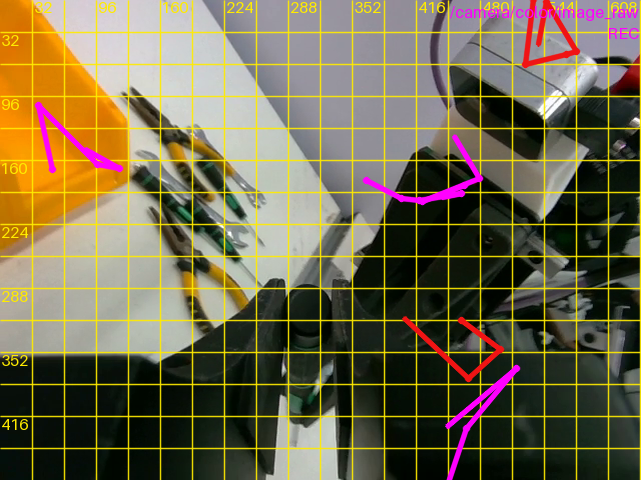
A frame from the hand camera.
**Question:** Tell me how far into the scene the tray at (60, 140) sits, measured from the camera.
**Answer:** Around 14.3 in

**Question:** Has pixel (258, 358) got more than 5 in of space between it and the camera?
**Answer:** No

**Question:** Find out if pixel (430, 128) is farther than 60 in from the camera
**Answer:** No

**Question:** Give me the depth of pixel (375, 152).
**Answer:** Around 29.9 in

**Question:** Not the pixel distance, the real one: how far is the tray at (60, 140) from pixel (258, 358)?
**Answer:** Around 15.3 in

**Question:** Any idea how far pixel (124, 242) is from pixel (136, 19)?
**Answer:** Around 13.1 in

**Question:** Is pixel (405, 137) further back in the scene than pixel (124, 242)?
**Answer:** Yes

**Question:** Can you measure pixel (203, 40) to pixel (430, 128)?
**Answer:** Around 16.3 in

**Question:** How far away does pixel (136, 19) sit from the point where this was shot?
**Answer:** Around 20.4 in

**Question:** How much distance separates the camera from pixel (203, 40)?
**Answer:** Around 24.5 in

